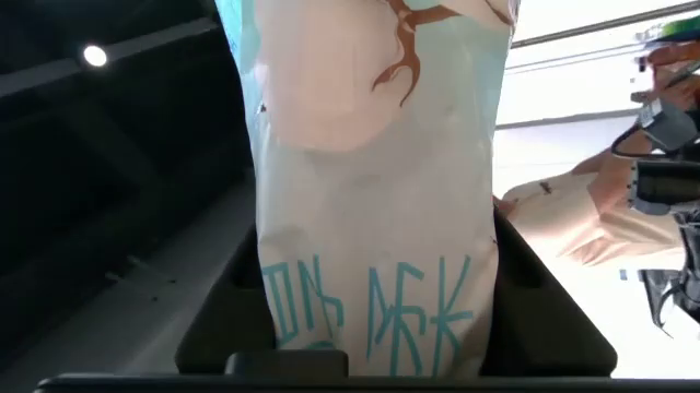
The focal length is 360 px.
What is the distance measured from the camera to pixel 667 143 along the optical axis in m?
0.364

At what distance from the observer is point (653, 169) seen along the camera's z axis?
390mm

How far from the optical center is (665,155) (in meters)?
0.380

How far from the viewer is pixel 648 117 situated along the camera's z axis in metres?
0.374

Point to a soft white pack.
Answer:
(372, 164)

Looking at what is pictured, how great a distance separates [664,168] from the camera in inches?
15.01
